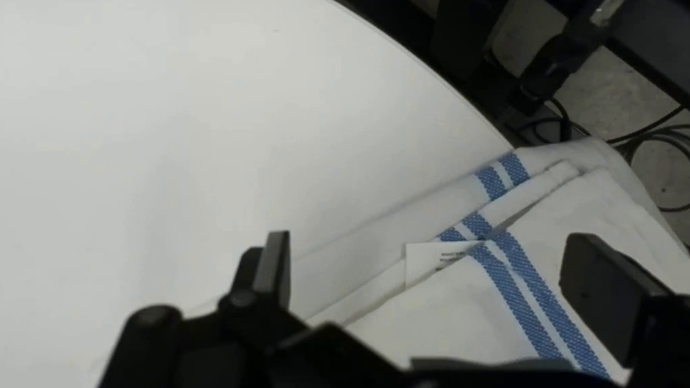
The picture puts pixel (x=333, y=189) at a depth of 29.5cm.
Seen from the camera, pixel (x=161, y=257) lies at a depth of 30.6cm.
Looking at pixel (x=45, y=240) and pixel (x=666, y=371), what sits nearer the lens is pixel (x=666, y=371).
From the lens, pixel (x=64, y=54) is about 31.2cm away.
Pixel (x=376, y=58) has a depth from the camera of 29.0cm.
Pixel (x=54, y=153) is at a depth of 31.3cm.
